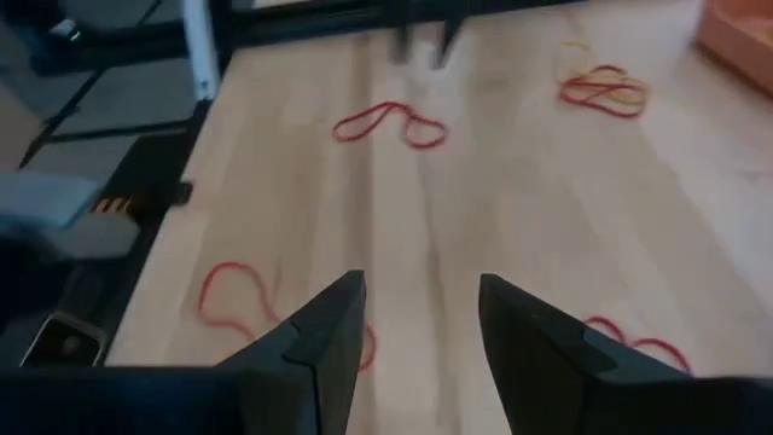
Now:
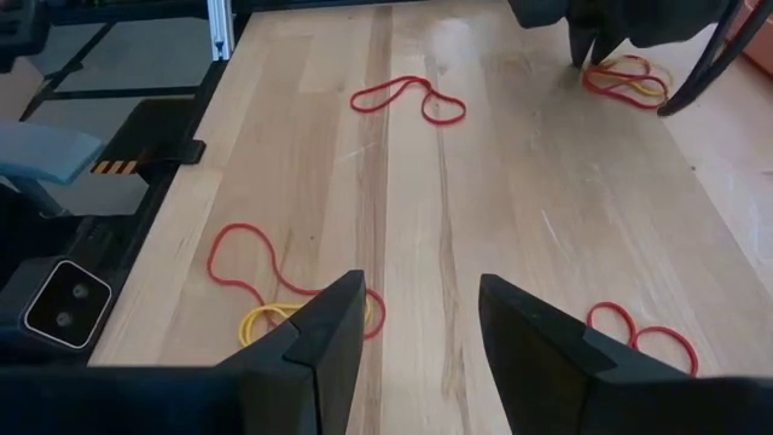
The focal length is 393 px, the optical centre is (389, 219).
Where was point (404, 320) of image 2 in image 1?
[395, 350]
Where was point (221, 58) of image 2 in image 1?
[206, 98]
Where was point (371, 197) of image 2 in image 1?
[357, 226]
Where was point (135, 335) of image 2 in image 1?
hidden
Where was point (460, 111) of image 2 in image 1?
[441, 133]
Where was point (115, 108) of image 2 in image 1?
[112, 147]
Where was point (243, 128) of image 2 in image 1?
[230, 166]
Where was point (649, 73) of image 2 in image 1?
[625, 81]
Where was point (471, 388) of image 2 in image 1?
[466, 416]
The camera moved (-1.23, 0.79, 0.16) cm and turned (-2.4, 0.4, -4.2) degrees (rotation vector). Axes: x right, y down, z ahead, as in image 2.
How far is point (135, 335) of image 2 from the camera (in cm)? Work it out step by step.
In image 1: hidden, so can't triangulate
Estimated depth ≈ 24.8 cm
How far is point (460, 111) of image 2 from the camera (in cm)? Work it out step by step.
In image 1: (441, 133)
Lens distortion: small
Corrected for the turn = (441, 133) rotated by (2.4, -0.4, 4.2) degrees = (446, 120)
Disparity in x = 446 - 460 = -14 px
Pixels from centre = 446 - 389 = 57 px
Depth = (focal length * move right - pixels from centre * move ahead) / disparity = (393 * (-1.23) - 57 * 0.16) / (-14) = (-483.39 - 9.12) / (-14) = -492.51 / (-14) = 35.2 cm
